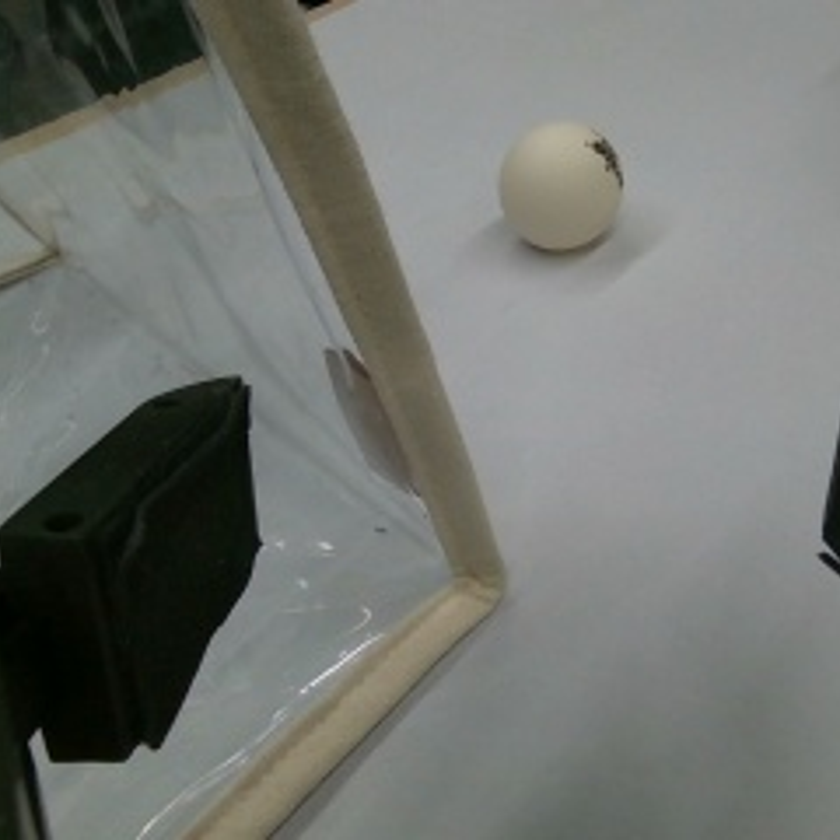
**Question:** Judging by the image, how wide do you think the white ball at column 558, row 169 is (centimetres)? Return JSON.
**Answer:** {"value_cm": 3.7}

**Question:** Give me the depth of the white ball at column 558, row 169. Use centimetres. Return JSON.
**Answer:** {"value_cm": 22.7}

